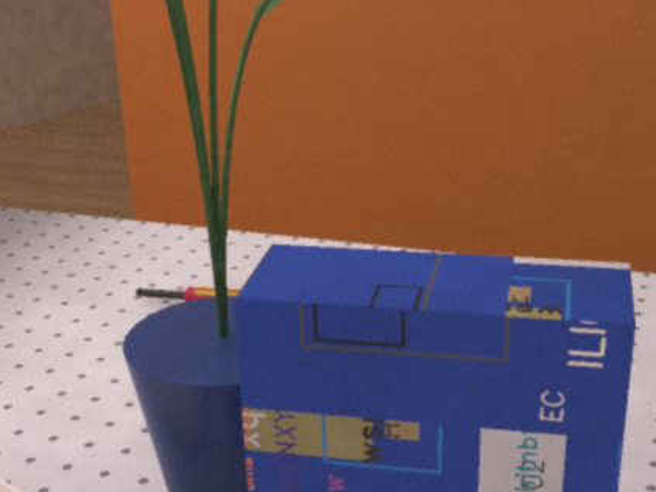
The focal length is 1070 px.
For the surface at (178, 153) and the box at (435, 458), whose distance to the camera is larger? the surface at (178, 153)
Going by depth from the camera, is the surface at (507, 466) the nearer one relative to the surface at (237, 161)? yes
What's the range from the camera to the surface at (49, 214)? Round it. 108 centimetres
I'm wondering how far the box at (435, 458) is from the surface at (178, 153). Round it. 130 centimetres
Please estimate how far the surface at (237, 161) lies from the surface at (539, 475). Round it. 126 centimetres
